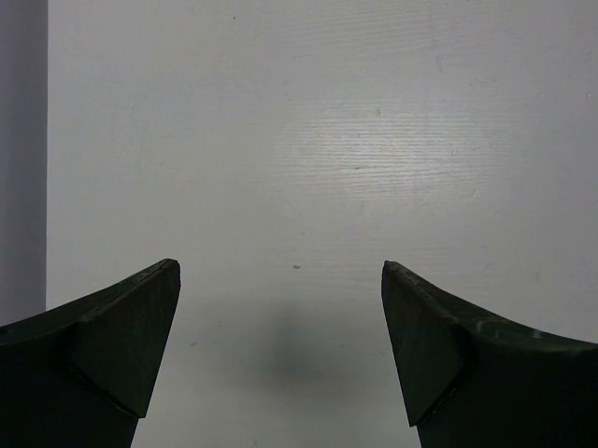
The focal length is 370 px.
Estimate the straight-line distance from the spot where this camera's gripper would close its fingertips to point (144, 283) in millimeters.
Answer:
53

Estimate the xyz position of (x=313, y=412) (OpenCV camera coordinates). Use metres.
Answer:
(0.019, 0.164, 0.325)

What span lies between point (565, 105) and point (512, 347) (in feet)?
1.054

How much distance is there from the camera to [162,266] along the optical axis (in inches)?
5.26

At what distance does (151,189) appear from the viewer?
34.6 cm

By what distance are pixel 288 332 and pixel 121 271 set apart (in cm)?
17.1

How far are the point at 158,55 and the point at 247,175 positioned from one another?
144 mm

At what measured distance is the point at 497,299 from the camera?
303 millimetres

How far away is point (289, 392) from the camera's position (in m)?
0.328

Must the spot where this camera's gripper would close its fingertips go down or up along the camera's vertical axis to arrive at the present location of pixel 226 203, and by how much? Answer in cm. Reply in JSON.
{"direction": "up", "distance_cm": 3.9}

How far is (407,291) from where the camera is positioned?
0.113 metres

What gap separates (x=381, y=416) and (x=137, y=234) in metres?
0.276

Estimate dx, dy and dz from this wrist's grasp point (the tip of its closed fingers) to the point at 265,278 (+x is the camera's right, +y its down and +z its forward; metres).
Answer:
(-0.018, 0.029, 0.181)

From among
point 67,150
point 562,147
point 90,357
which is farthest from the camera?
point 67,150

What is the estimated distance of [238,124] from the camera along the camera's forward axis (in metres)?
0.334

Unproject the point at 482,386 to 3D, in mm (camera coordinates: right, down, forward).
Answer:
(36, 30, 69)

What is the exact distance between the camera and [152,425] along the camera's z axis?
0.346m

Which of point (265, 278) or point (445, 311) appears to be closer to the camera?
point (445, 311)

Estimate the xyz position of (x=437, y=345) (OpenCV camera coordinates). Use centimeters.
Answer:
(3.6, 2.9, 9.0)

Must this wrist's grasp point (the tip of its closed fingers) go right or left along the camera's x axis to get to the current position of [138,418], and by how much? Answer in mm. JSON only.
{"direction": "left", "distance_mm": 42}

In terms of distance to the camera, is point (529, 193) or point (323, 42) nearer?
point (529, 193)

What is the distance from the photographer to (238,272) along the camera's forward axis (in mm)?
334

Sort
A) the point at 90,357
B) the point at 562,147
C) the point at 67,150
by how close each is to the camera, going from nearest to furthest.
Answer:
the point at 90,357
the point at 562,147
the point at 67,150

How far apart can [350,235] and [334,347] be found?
99 mm

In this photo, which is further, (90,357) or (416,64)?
(416,64)

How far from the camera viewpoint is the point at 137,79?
1.140 feet

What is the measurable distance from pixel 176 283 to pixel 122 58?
29.8cm
